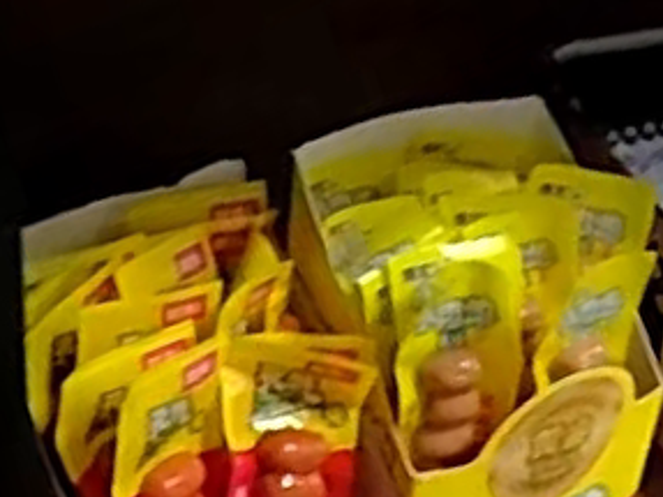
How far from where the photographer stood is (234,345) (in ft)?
1.650

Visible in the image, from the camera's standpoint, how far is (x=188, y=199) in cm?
54.6

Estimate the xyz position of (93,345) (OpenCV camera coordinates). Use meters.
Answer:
(-0.087, 0.035, 0.491)

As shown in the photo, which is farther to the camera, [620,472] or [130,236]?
[620,472]

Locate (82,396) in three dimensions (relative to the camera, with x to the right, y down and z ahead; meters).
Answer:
(-0.089, 0.053, 0.476)

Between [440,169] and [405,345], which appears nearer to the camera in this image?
[405,345]

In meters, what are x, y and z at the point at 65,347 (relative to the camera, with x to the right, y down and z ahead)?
(-0.098, 0.037, 0.494)

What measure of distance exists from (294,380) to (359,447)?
0.165ft

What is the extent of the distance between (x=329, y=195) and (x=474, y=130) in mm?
77

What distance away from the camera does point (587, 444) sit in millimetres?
555

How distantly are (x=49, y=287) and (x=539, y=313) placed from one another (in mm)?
199

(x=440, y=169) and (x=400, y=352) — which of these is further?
(x=440, y=169)

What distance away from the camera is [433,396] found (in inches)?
20.59

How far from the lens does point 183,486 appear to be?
1.605 feet

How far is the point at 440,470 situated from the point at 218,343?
10.4 centimetres

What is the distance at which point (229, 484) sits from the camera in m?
0.492

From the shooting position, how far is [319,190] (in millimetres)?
576

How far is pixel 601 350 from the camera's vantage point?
1.753 ft

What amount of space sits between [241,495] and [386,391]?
7.0cm

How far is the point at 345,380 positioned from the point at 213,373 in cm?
4.9

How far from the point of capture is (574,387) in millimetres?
527
